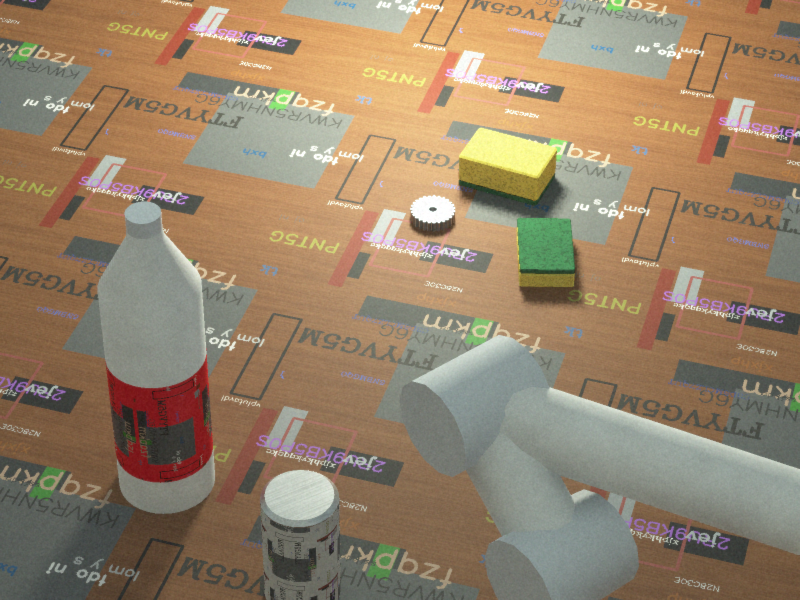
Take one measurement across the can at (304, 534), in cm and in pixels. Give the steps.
Physical size ≈ 6.4 cm
Edges: (262, 535), (339, 534)
Apparent size = √((339 - 262)² + (535 - 534)²) = 77 px
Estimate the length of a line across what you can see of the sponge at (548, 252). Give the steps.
Physical size ≈ 5.8 cm
Edges: (517, 252), (573, 252)
Apparent size = 573 - 517 = 56 px
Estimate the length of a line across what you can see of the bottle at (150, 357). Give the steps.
Physical size ≈ 8.6 cm
Edges: (106, 363), (206, 351)
Apparent size = √((206 - 106)² + (363 - 351)²) = 101 px
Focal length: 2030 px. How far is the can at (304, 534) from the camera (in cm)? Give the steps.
Distance from the camera = focal length · physical size / apparent size = 2030 · 6.4 / 77 = 168.7 cm
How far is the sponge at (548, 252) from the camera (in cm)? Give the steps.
Distance from the camera = focal length · physical size / apparent size = 2030 · 5.8 / 56 = 210.2 cm
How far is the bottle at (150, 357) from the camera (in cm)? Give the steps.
Distance from the camera = focal length · physical size / apparent size = 2030 · 8.6 / 101 = 172.9 cm
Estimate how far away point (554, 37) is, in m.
2.45
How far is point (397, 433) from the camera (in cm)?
192.2
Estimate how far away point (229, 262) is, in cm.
211.4
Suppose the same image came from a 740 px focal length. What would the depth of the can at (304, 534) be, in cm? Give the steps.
Distance from the camera = focal length · physical size / apparent size = 740 · 6.4 / 77 = 61.5 cm
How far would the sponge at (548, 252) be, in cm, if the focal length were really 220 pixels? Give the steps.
Distance from the camera = focal length · physical size / apparent size = 220 · 5.8 / 56 = 22.8 cm
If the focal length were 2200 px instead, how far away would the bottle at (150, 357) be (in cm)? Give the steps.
Distance from the camera = focal length · physical size / apparent size = 2200 · 8.6 / 101 = 187.3 cm
